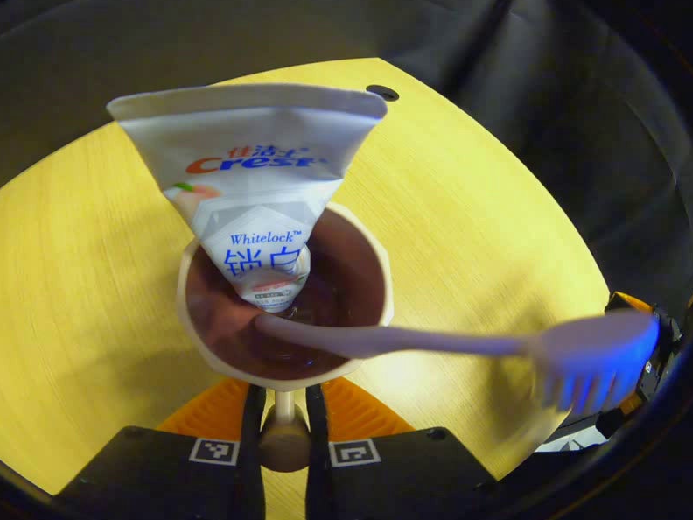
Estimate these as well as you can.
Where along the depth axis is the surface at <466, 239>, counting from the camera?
I'd estimate 26.5 cm.
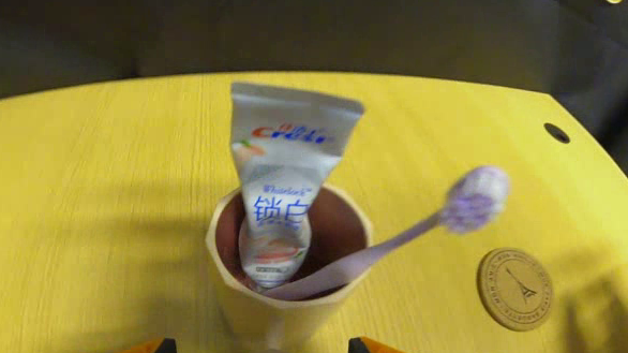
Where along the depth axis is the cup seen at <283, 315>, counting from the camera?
I'd estimate 12.9 cm.
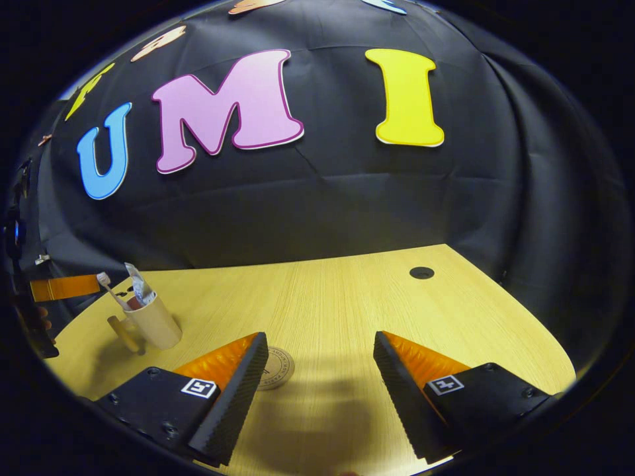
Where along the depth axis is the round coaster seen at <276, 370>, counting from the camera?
I'd estimate 21.4 cm.
